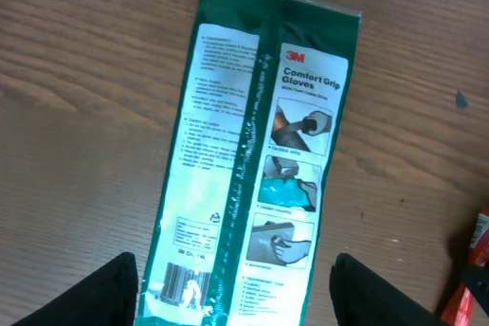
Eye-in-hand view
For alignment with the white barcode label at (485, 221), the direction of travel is right.
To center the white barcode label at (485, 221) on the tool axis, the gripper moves 21.9 cm to the right and 8.9 cm down.
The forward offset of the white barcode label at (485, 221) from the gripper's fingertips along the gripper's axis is 14.3 cm.
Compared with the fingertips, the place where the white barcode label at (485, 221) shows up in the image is higher.
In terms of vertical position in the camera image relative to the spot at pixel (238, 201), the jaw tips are further down.
